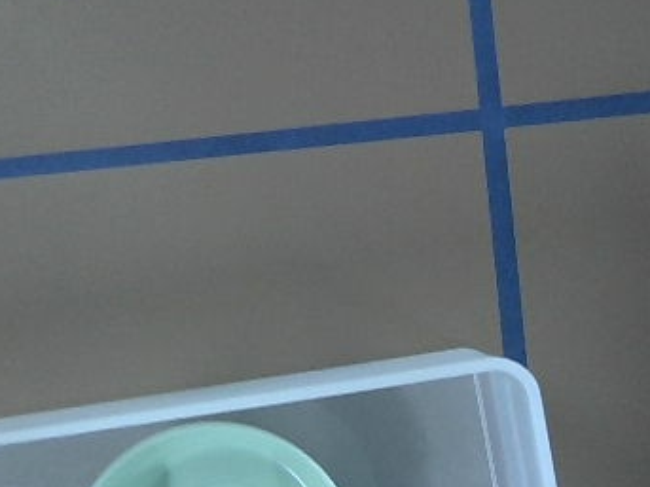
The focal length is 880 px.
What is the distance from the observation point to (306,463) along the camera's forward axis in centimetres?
38.1

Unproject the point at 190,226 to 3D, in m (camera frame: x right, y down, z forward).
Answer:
(-0.061, -0.008, 0.402)

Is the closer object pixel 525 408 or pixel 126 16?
pixel 525 408

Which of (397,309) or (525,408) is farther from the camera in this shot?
(397,309)

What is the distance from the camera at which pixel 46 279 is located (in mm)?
409

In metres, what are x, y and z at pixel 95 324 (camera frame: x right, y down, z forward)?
(-0.106, 0.037, 0.407)

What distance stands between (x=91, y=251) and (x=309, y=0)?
0.152 meters

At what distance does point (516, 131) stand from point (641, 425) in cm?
13.8

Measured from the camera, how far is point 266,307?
1.308 ft

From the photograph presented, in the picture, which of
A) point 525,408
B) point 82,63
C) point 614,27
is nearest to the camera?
point 525,408

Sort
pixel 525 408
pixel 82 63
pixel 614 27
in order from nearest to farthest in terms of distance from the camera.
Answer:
pixel 525 408, pixel 614 27, pixel 82 63

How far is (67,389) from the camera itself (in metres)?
0.408

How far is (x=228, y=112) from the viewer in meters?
0.399

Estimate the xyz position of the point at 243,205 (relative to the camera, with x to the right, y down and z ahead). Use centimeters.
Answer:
(-3.7, -1.7, 39.9)

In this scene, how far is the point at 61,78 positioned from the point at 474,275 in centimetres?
21.0

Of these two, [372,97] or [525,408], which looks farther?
[372,97]

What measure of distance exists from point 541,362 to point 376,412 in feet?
0.247

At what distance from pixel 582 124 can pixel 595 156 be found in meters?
0.015

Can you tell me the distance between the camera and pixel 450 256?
390 mm

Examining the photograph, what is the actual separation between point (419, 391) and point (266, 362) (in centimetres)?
7.0

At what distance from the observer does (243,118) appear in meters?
0.399

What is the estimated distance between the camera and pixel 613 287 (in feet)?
1.257

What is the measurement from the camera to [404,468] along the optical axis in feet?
1.289
